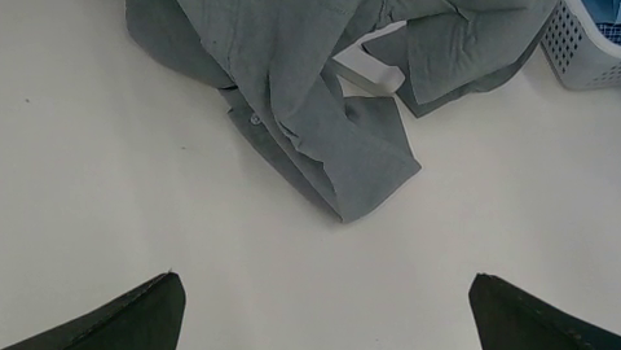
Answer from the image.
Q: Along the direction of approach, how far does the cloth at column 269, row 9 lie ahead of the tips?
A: 0.300 metres
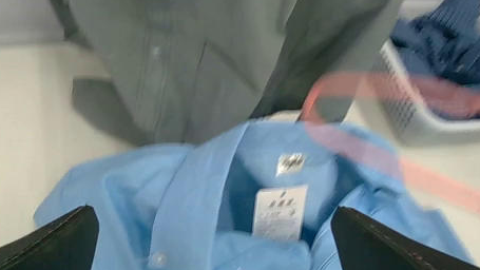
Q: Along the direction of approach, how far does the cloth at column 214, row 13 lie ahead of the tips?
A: 0.234 metres
